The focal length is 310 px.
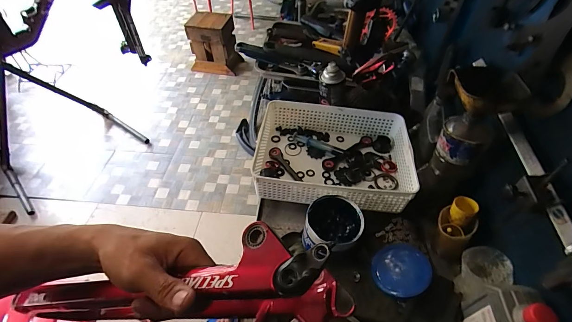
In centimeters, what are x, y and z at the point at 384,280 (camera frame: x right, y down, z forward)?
(17.3, 21.0, 53.9)

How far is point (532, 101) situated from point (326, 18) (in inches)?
44.24

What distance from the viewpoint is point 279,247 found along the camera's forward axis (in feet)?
0.824

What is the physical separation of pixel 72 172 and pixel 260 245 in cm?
202.4

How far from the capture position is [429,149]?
2.023 ft

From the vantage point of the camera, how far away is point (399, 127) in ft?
2.445

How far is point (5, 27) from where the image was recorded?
4.545 feet

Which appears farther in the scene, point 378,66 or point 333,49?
point 333,49

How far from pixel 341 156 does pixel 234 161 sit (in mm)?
1296

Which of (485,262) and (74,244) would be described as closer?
(74,244)

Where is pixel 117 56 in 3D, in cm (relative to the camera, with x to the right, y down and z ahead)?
(-133.0, -82.4, 241.5)

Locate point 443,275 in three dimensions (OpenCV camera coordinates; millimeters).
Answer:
(290, 210, 560)

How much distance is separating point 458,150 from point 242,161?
154.6 centimetres

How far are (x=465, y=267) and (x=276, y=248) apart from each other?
1.307 feet

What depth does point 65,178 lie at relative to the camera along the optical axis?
180.5 centimetres

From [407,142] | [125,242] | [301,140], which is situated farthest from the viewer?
[301,140]

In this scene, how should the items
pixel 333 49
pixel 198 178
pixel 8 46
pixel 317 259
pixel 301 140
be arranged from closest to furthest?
pixel 317 259, pixel 301 140, pixel 333 49, pixel 8 46, pixel 198 178

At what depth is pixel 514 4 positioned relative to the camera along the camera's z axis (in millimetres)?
490

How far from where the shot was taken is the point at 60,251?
0.306 m

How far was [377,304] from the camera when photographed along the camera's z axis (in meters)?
0.535

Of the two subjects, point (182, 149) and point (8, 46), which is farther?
point (182, 149)

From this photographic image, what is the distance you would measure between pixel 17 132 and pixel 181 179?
4.036 ft

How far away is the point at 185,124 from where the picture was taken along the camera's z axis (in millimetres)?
2162
